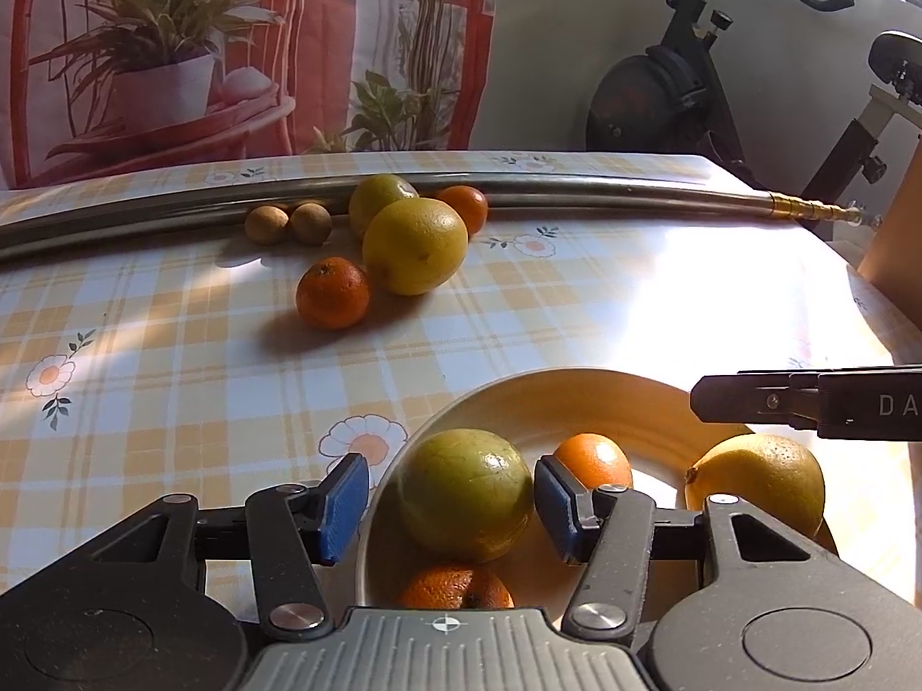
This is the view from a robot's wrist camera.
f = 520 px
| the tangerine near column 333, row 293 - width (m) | 0.039 |
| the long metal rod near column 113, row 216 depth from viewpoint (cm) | 29.0 |
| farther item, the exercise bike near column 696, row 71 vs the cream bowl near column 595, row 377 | exercise bike |
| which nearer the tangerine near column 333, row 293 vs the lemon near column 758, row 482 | lemon |
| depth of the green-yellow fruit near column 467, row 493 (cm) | 13.6 |
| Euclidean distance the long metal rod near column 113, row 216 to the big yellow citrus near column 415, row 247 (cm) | 21.7 |
